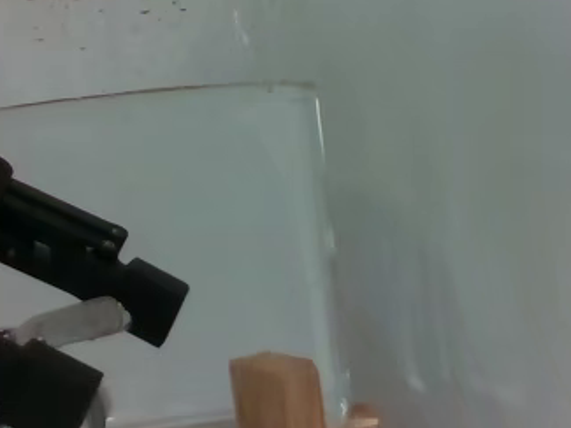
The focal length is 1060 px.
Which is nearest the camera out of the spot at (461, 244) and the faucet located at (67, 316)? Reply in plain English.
Going with the faucet located at (67, 316).

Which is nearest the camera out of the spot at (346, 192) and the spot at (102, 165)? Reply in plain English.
Going with the spot at (102, 165).

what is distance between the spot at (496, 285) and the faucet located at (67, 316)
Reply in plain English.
Around 22.0 cm.

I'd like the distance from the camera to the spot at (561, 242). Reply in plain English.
Roughly 44.3 cm.

